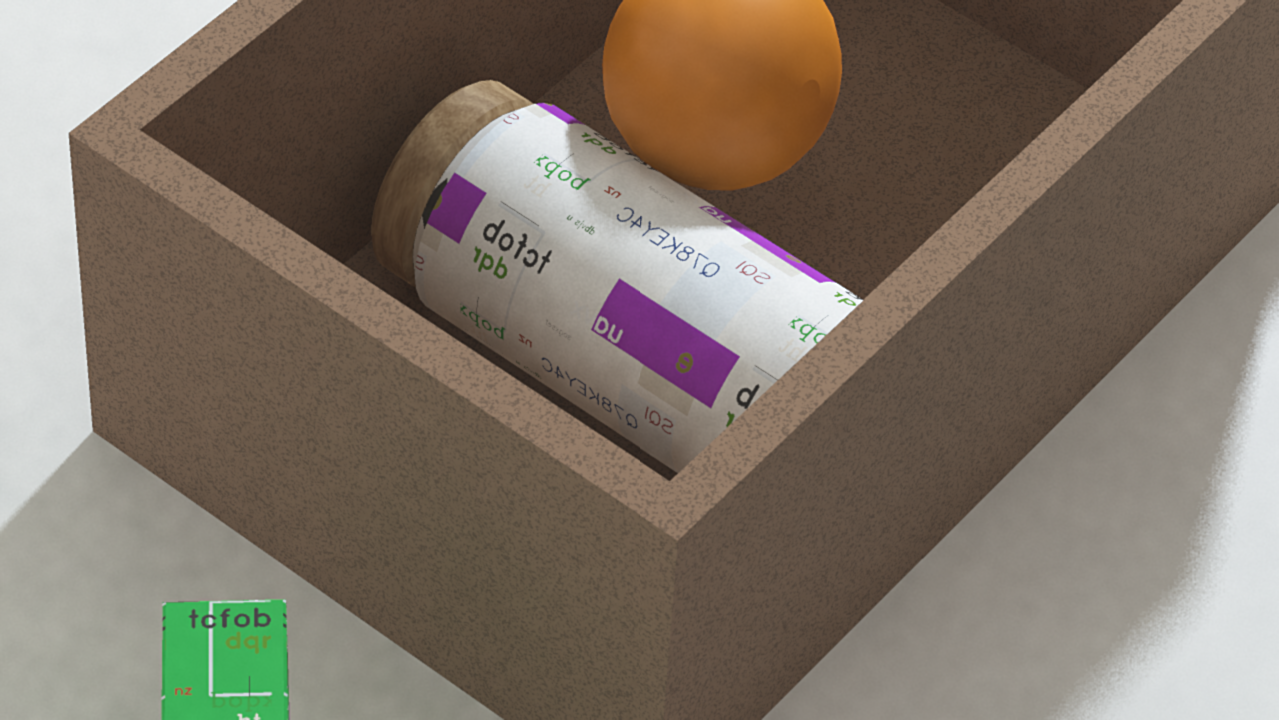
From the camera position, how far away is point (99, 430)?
4.006ft

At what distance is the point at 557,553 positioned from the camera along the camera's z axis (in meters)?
1.097

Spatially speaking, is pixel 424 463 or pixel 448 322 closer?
pixel 424 463

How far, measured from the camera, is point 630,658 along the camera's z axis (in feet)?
3.623

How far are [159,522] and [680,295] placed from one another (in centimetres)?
15.6

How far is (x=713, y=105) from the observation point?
1.193 m

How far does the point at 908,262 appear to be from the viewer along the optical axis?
3.662ft

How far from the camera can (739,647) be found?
1128 mm

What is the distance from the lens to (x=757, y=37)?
1193 millimetres

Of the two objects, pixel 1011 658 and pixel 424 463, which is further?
pixel 1011 658

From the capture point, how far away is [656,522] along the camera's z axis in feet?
3.475

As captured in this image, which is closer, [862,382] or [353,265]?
[862,382]

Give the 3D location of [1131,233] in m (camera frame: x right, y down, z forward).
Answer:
(0.134, -0.034, 1.206)

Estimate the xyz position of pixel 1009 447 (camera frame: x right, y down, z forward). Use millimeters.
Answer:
(101, 24, 1217)

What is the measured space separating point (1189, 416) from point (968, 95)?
0.132 meters

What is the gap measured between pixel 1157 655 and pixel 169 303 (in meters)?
0.280

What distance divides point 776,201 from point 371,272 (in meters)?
0.120

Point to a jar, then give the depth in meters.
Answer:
(596, 270), 1.185 meters
